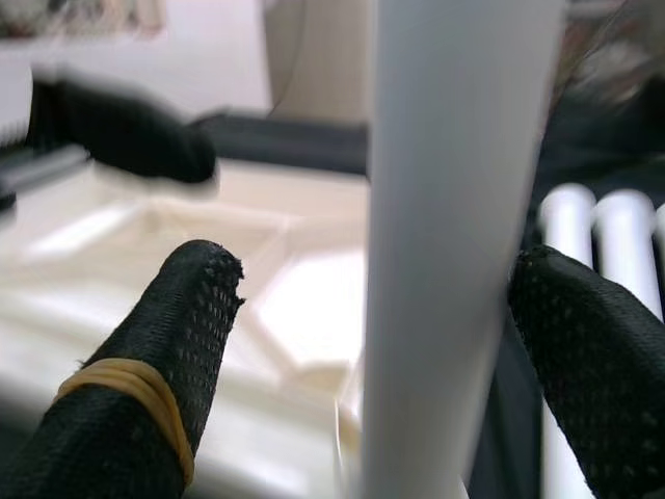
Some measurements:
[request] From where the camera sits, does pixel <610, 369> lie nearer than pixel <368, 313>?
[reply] yes
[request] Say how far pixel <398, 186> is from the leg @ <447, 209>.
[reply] 0.4 inches
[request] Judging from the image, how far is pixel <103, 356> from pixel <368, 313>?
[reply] 2.1 inches
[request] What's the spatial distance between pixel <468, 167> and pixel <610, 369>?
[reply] 1.5 inches
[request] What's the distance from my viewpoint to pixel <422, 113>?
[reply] 2.8 inches
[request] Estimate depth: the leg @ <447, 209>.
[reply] 3.1 inches
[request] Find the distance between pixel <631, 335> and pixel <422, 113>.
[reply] 1.9 inches
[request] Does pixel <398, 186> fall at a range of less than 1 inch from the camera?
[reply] no
